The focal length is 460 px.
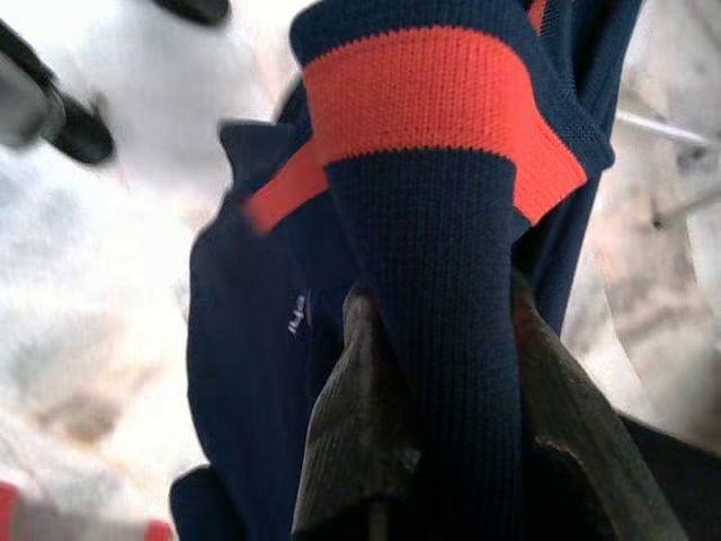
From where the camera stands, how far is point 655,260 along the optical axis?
3.613 ft

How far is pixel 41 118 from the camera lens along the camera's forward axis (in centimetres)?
35.6

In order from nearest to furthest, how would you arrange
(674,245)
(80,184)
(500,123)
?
(500,123) → (80,184) → (674,245)

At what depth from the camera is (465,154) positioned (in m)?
0.06

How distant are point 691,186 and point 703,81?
0.24 m

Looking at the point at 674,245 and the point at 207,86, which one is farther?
the point at 674,245

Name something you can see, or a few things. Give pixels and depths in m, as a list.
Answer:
- red-banded collar (423, 114): 0.061 m

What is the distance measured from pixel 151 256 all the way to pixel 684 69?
1149mm

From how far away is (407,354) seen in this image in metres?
0.06

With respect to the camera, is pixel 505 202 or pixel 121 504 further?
pixel 121 504

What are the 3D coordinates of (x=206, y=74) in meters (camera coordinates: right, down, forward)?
(-0.228, -0.286, 0.682)

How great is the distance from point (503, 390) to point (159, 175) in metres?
0.73

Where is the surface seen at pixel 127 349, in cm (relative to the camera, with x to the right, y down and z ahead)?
(-37.4, 13.8, 73.7)

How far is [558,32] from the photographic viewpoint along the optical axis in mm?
98

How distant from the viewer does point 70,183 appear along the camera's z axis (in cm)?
65.1

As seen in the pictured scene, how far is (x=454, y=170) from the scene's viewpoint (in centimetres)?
6.0

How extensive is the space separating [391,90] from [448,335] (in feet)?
0.11

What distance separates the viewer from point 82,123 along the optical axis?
600 millimetres
